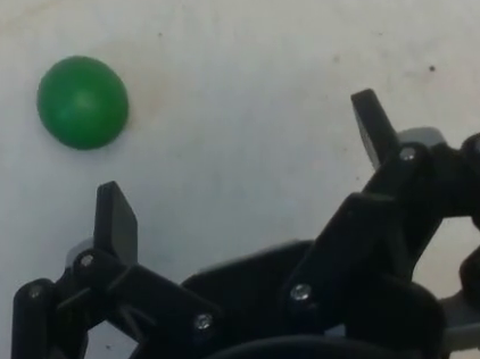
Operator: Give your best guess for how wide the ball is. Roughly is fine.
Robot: About 4 centimetres.
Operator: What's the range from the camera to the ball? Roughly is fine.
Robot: The depth is 31 centimetres.
